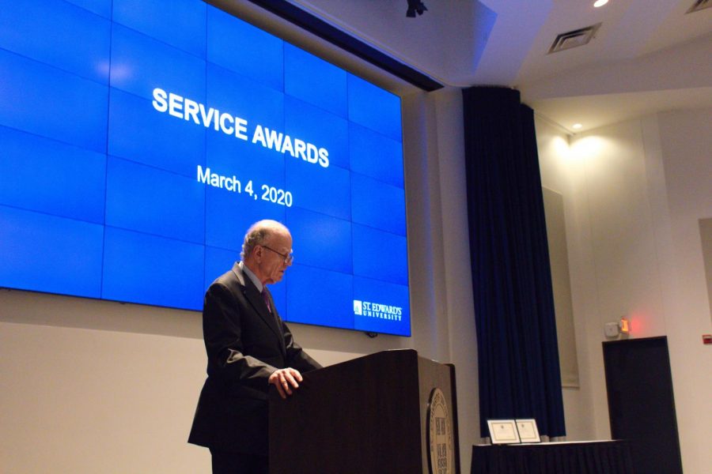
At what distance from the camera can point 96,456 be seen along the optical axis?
150 inches

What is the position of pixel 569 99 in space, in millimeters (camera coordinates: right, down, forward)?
(1983, -1277, 7230)

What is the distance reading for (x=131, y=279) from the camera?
4.04 m

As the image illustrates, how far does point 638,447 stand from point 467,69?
12.4 ft

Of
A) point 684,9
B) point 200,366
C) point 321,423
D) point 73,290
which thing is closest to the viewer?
point 321,423

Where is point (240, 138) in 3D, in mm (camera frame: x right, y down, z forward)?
(-726, -617, 4867)

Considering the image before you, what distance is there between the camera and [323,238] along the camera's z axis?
5.34 metres

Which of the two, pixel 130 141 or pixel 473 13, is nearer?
pixel 130 141

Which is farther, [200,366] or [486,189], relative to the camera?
[486,189]

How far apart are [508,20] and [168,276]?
3.34 m

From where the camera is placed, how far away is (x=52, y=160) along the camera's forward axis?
150 inches

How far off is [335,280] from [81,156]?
201 centimetres

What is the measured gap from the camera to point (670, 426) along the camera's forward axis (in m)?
7.01

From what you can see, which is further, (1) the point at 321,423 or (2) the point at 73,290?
(2) the point at 73,290

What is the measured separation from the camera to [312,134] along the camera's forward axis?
215 inches

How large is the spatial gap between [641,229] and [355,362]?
6034mm

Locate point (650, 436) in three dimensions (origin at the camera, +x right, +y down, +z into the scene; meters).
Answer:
(2.69, 1.83, 7.11)

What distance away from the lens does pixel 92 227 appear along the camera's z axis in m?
3.90

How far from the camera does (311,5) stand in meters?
5.33

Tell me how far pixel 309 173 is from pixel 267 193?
1.53ft

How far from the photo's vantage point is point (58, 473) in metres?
3.64

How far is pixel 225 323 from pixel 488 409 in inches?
162

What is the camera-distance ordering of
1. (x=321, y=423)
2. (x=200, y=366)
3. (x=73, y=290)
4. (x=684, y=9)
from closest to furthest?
(x=321, y=423)
(x=73, y=290)
(x=200, y=366)
(x=684, y=9)
